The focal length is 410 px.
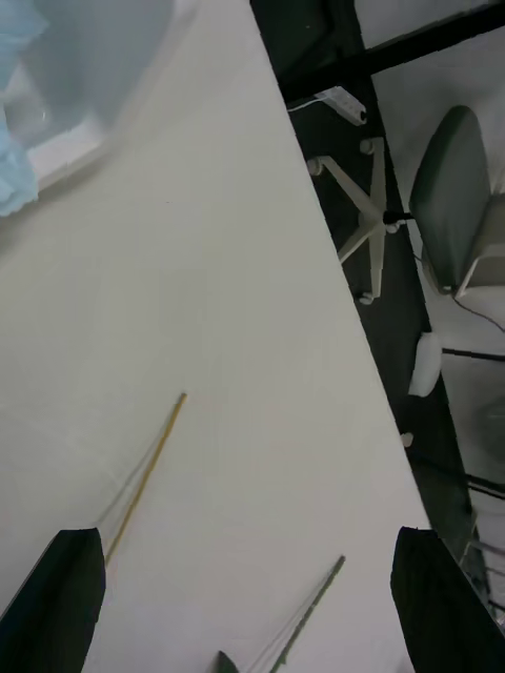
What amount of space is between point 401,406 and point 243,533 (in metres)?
2.141

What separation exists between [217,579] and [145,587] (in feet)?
0.251

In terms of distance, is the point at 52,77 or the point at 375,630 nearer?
the point at 52,77

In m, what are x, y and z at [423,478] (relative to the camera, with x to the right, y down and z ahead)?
(1.136, 0.936, 2.693)

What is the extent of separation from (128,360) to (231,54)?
0.760 feet

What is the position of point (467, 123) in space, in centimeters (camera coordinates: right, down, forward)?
(70.7, -69.5, 132.8)

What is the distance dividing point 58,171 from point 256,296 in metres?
0.187

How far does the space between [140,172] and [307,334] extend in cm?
21.6

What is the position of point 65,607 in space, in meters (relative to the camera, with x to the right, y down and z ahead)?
(-0.040, 0.059, 0.088)

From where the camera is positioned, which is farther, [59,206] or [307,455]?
[307,455]

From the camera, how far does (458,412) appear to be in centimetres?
277.2

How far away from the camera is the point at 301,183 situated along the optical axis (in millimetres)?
368

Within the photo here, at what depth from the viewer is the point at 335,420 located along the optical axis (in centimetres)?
45.9

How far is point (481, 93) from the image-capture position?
154.5cm

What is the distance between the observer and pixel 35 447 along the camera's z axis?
23.2 centimetres

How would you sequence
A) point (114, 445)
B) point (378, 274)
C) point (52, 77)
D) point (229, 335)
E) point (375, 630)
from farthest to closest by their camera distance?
point (378, 274) > point (375, 630) > point (229, 335) > point (114, 445) > point (52, 77)

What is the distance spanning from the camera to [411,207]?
124.1cm

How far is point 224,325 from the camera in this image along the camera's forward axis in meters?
0.323

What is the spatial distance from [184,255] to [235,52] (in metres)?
0.155

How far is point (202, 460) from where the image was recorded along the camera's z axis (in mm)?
324

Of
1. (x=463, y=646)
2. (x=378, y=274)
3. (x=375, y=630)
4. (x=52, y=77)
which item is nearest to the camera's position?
(x=463, y=646)

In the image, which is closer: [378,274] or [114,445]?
[114,445]

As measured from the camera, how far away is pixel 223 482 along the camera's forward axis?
1.128ft
